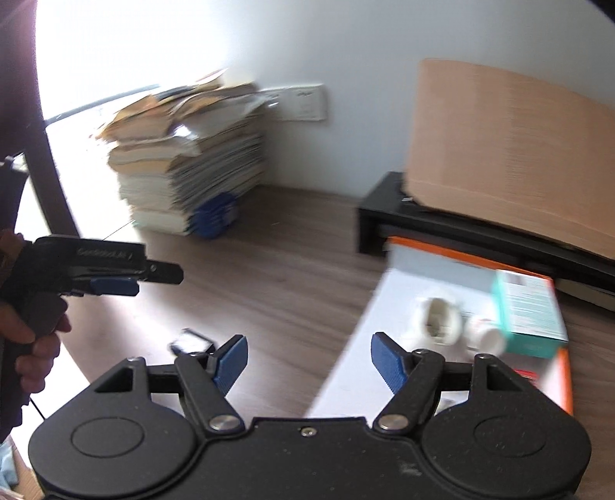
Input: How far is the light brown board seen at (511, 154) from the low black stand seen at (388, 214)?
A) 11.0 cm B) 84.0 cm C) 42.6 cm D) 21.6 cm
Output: D
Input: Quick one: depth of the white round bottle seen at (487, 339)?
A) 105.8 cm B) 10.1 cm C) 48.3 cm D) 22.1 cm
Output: D
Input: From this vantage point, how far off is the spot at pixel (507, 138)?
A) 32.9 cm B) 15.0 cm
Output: A
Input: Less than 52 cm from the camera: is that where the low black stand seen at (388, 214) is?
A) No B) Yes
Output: B
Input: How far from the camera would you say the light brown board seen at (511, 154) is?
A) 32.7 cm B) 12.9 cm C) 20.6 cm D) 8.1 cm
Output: A
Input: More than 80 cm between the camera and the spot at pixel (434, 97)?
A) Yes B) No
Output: B
